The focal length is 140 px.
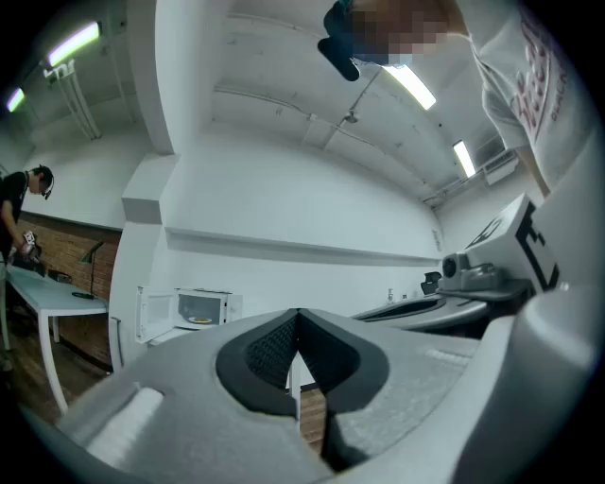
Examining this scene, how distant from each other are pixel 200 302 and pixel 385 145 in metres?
3.23

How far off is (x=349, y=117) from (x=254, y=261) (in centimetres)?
193.1

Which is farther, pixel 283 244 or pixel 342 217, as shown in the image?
pixel 342 217

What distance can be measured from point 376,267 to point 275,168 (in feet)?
6.02

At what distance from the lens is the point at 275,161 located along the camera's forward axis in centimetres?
156.9

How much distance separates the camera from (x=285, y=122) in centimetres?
160.9

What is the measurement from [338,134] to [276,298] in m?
2.27

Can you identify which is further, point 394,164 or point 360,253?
point 394,164

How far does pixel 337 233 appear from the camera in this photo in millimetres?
1566

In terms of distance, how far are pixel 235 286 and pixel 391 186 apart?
3.13 m

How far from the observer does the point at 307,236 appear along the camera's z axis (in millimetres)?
1399

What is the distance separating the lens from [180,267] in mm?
1012

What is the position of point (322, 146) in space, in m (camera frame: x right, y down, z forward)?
(0.319, -1.466, 1.957)

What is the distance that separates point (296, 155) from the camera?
5.693 feet

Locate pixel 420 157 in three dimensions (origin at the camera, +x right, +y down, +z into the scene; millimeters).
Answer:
(2263, -1602, 2039)

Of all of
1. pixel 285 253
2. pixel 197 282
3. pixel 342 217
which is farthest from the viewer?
pixel 342 217

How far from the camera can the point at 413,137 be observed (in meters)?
1.71

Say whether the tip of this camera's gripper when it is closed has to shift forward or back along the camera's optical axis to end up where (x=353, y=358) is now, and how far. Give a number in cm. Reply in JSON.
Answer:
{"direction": "back", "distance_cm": 5.6}

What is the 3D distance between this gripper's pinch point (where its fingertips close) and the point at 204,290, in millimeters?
950

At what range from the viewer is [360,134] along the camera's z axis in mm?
1789

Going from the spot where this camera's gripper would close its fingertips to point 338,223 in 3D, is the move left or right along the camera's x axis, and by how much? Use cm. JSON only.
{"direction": "right", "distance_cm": 41.8}

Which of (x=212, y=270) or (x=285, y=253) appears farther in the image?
(x=285, y=253)

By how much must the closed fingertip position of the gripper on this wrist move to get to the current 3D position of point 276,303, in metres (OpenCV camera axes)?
(-0.243, 0.528, 1.124)

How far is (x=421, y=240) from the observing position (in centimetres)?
235.9

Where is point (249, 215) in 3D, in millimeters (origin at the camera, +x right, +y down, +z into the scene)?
(-481, -233, 1238)

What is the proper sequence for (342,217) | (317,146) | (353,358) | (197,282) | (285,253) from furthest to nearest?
1. (317,146)
2. (342,217)
3. (285,253)
4. (197,282)
5. (353,358)

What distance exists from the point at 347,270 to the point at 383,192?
5.447 ft
